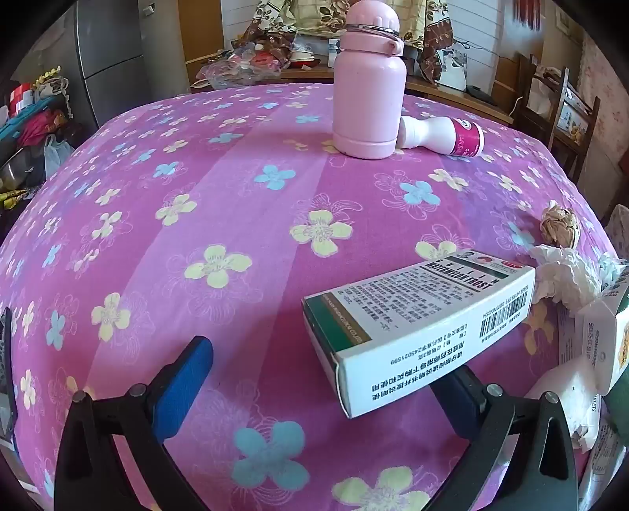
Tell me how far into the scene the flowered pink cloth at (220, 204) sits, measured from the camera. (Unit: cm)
17.9 cm

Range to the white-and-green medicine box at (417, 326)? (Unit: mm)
68 mm

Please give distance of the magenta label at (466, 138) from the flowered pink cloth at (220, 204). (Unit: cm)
26.9 cm

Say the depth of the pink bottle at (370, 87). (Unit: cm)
15.8 cm

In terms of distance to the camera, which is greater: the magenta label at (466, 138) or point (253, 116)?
Point (253, 116)

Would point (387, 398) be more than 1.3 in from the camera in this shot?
Yes

